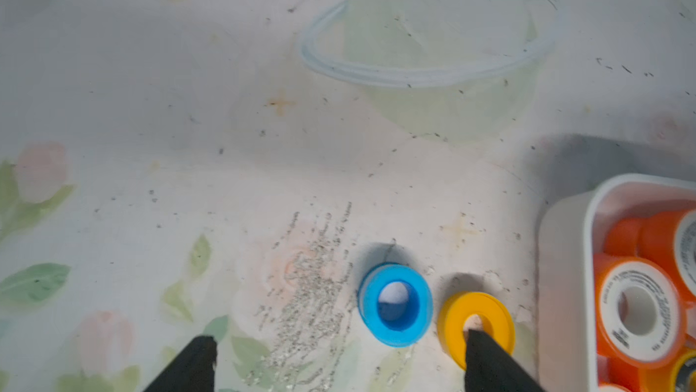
From the tips of the fingers, how far forward along the approach axis is the orange spool at x=640, y=312? (in centimetres) Return JSON.
Answer: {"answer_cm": 10.8}
Is the orange spool at x=640, y=312 located on the left relative to the gripper in this image? Return JSON.
Answer: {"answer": false}
The blue spool at x=400, y=331 on the left side of the tool? Return JSON.
Answer: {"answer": false}
